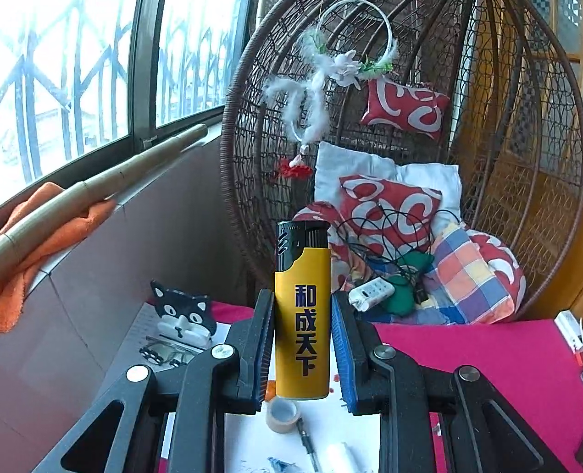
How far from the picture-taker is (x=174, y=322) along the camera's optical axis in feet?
1.521

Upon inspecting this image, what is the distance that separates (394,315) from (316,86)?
0.575 metres

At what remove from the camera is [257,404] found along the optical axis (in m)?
0.068

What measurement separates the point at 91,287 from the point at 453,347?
0.724 meters

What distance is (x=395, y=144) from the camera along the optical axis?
1039 millimetres

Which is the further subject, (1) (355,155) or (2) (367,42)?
(1) (355,155)

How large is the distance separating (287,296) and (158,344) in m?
0.457

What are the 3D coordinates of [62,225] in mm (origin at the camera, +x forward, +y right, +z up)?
(312, -334, 14)

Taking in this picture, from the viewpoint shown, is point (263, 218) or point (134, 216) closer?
point (134, 216)

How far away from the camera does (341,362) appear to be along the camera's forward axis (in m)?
0.084

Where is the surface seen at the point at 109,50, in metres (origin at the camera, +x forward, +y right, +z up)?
(0.481, -0.460, 0.461)

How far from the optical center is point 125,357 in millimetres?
426

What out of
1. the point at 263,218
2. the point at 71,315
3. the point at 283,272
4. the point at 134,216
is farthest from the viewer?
the point at 263,218

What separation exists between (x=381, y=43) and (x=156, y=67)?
0.709 metres

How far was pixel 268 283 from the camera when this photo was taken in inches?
23.26

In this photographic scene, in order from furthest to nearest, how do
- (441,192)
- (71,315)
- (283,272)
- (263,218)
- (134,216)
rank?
(441,192), (263,218), (134,216), (71,315), (283,272)

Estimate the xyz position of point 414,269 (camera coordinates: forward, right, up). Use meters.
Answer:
(0.788, 0.367, -0.099)

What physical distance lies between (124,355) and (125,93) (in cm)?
60.2

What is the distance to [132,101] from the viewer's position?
56.0cm

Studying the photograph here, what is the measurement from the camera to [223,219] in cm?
103.8

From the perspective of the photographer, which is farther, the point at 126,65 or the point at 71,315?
the point at 126,65

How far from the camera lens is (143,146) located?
0.621 meters

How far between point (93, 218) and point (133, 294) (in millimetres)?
194
